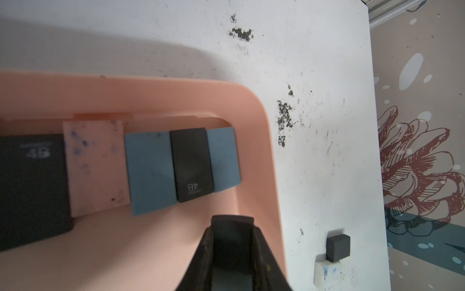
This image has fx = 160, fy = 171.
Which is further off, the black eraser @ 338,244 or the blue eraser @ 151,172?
The black eraser.
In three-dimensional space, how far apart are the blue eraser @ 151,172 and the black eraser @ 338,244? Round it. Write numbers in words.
Twenty-four centimetres.
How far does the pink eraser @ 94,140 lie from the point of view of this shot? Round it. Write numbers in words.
Eight centimetres.
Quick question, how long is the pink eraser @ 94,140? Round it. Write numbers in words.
Four centimetres.
